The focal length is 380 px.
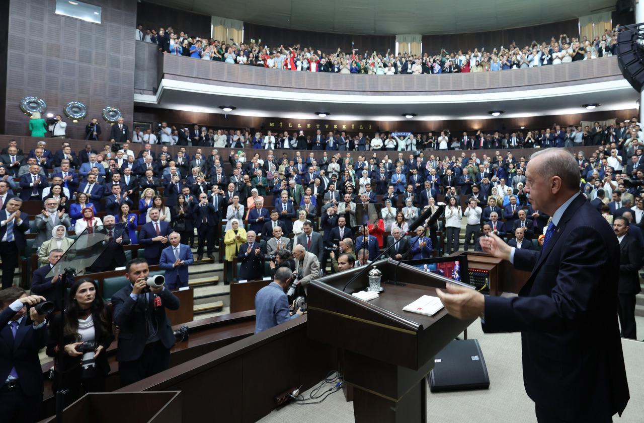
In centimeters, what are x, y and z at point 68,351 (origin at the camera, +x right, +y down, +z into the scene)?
(-150, 82, 223)

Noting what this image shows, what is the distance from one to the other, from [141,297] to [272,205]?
20.3 feet

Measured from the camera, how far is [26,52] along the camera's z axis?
10.4m

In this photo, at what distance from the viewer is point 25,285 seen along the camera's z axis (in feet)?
15.8

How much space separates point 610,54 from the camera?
11344mm

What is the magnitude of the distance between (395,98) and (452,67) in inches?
91.9

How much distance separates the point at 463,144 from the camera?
12883 mm

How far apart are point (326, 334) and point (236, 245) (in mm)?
4288

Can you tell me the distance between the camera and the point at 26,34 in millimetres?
10336

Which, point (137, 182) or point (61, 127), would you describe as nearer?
point (137, 182)

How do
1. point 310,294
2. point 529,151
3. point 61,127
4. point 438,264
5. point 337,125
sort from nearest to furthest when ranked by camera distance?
point 310,294 < point 438,264 < point 61,127 < point 529,151 < point 337,125

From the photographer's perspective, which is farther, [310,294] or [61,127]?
[61,127]

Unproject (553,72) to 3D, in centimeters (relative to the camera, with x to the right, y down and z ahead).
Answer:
(725, -435, 1185)

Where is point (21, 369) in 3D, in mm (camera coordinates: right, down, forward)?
(-1695, 891, 2139)

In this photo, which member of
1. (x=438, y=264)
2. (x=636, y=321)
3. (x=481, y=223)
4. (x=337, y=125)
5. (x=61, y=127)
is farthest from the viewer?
(x=337, y=125)

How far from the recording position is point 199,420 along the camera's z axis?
2125 millimetres

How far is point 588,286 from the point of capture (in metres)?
1.00

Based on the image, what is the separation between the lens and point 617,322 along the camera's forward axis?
1161 mm

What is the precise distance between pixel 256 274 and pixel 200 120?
1033 cm

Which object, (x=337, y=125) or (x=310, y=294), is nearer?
(x=310, y=294)

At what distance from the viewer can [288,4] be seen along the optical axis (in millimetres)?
13398

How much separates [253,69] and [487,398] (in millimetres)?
11651

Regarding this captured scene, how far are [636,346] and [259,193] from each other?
675 cm
